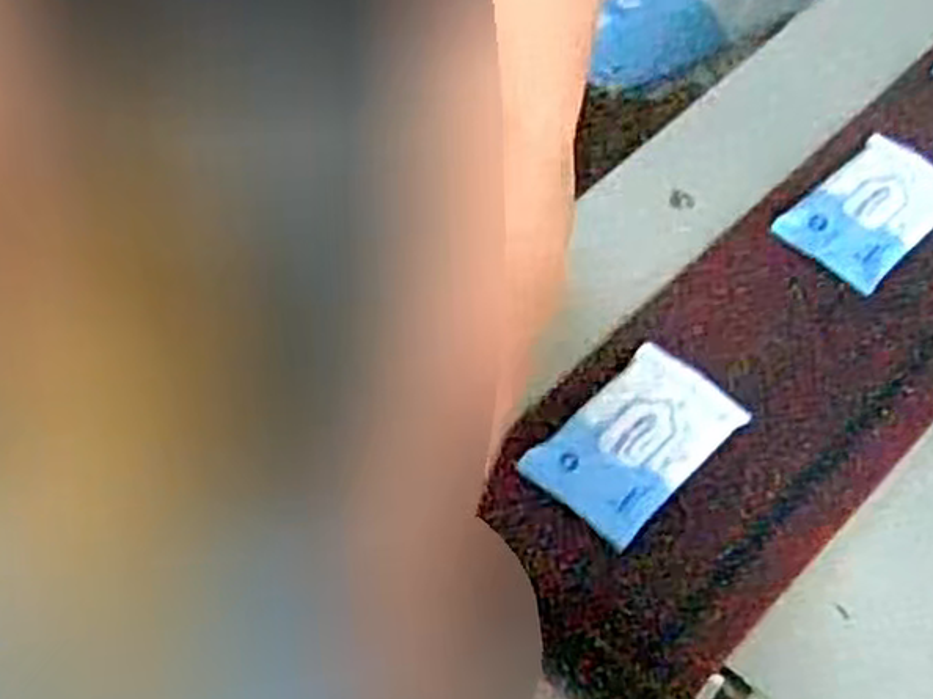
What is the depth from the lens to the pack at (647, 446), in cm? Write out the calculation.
Edges: (700, 373), (566, 510)
Physical span across the line of sight ≈ 12.7 cm
Span in the image = √((700 − 566)² + (510 − 373)²) = 192 px
Focal length ≈ 1170 px
Distance = focal length × physical span / span in the image = 1170 × 12.7 / 192 = 77.4 cm
